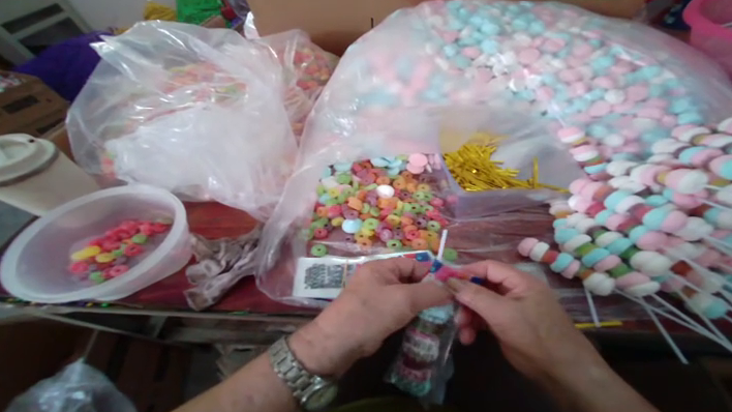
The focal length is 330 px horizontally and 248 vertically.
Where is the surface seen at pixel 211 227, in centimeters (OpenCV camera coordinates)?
(-19.2, 3.2, 43.0)

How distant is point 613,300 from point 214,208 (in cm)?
47.3

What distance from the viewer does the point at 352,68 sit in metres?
0.405

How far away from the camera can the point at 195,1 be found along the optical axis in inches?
58.56

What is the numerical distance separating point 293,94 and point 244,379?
1.363ft

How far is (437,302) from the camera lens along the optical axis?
27.0 centimetres

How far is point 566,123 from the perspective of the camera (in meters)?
0.401

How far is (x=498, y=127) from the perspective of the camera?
43.9cm

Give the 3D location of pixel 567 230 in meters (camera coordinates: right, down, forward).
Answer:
(0.215, 0.031, 0.357)

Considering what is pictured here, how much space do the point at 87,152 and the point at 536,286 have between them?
0.548 meters

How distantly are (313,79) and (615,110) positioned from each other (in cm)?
44.5

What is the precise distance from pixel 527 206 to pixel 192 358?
931mm

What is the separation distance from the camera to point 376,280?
271 millimetres

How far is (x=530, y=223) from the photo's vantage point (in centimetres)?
41.3

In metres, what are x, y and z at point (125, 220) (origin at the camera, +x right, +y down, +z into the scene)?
(-0.304, 0.020, 0.437)

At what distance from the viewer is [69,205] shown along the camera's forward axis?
380 millimetres

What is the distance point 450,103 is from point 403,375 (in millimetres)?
411

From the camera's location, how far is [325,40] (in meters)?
0.621
